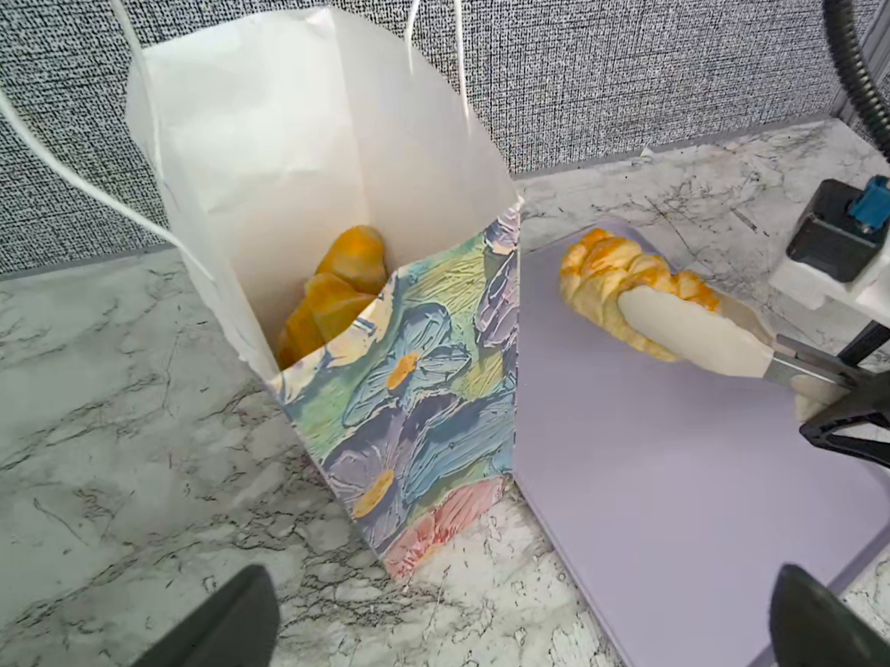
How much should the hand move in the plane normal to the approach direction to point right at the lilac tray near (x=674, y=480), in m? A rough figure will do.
right: 0.13 and down: 0.21
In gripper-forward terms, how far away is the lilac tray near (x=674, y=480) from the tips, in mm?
245
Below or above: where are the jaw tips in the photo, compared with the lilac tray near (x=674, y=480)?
below
